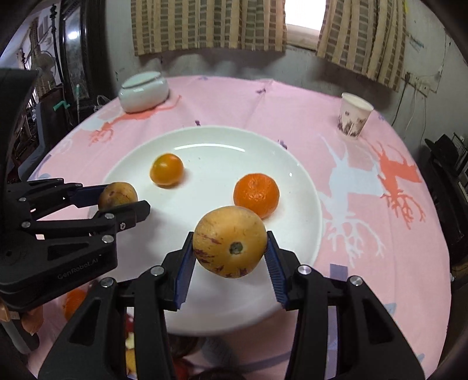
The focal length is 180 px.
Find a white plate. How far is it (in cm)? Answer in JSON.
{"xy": [292, 163], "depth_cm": 20.9}
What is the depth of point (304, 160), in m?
0.26
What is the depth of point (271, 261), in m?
0.09
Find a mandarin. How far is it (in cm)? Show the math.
Pixel: (256, 195)
Edge pixels: (236, 182), (278, 204)
Apparent span = √((278 − 236)² + (204 − 182)²) = 47 px
Actual span ≈ 4.6 cm
Depth = focal length × actual span ÷ apparent span = 180 × 4.6 ÷ 47 = 17.6 cm
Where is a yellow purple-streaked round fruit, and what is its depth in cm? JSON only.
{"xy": [230, 245], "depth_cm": 9.8}
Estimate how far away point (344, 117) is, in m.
0.29
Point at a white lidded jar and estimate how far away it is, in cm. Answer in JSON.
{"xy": [144, 92], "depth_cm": 34.6}
